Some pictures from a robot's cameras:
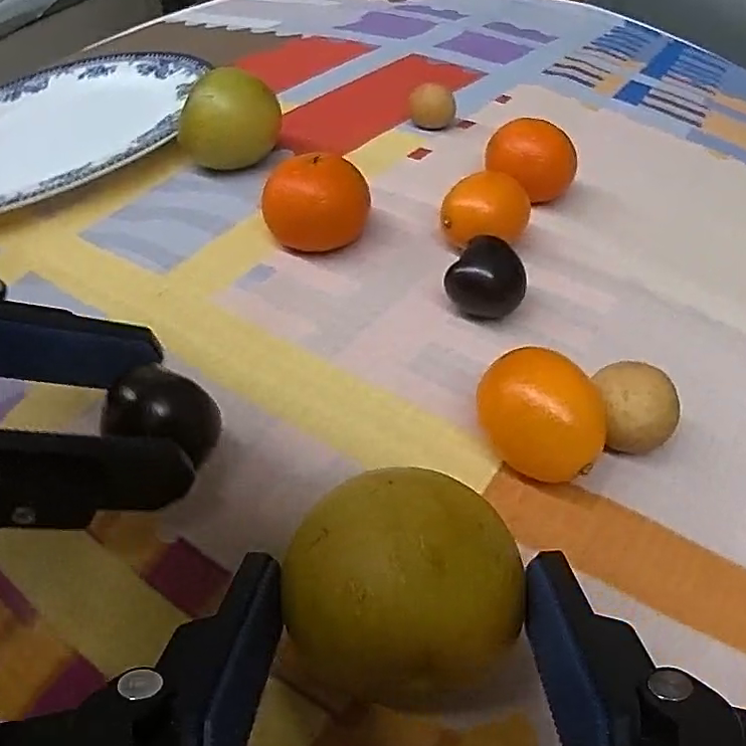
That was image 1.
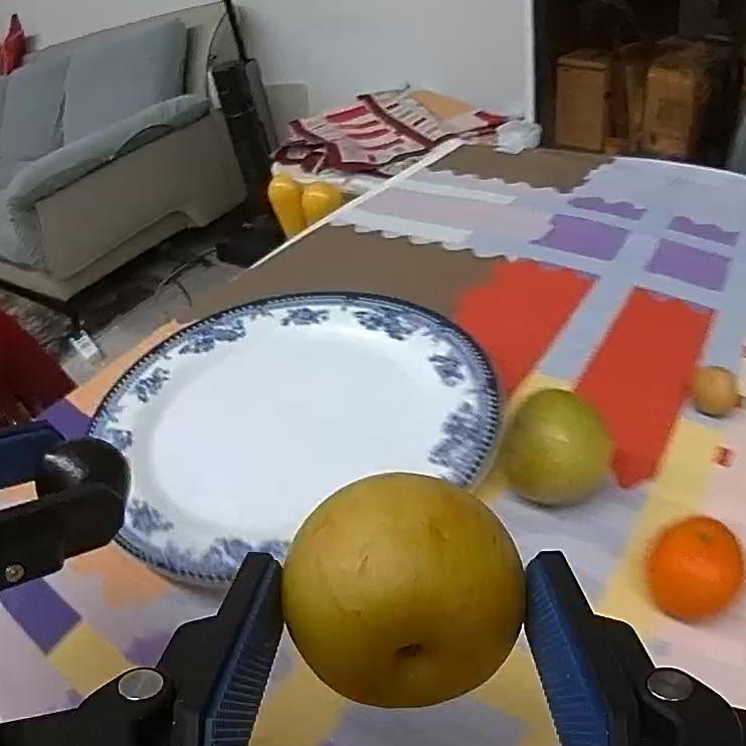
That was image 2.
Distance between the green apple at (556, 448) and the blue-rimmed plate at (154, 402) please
Approximately 8.6 inches.
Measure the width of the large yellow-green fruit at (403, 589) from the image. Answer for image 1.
Approximately 1.7 inches.
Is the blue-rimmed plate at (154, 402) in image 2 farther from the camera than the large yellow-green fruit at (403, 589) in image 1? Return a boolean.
True
